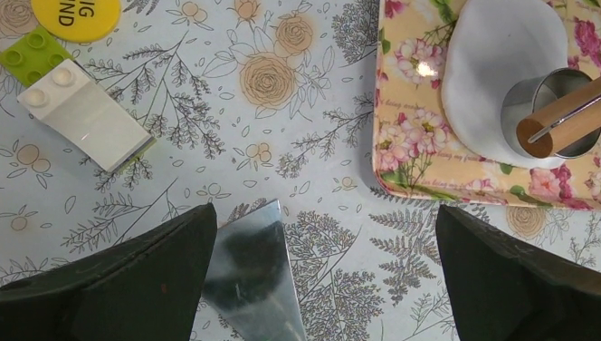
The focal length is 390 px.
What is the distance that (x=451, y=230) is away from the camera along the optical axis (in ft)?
0.42

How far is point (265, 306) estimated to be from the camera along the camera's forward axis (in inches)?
10.71

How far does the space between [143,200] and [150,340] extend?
0.18m

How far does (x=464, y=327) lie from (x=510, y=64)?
0.26m

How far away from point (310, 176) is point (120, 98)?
5.40 inches

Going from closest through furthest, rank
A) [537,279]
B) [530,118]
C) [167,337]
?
1. [537,279]
2. [167,337]
3. [530,118]

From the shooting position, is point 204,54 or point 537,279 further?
point 204,54

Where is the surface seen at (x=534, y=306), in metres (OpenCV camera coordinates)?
(0.047, 0.028, 0.075)

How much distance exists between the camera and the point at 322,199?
284 mm

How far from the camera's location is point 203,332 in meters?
0.27

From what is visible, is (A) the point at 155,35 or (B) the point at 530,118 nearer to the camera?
(B) the point at 530,118

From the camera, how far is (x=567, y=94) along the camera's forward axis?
237mm

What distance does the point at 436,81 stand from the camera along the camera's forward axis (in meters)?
0.30

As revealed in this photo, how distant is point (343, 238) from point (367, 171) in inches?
2.09

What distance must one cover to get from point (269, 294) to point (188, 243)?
16.1cm

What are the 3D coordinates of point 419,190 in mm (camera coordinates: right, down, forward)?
(90, 15, 286)

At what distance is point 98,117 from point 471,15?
0.28 m

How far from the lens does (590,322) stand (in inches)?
2.29

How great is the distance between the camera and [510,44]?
30.3 cm

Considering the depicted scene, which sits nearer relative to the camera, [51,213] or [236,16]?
[51,213]

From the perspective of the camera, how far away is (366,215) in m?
0.29

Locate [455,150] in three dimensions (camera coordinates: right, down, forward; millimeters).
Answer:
(124, -16, 301)

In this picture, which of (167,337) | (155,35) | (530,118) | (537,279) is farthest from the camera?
(155,35)
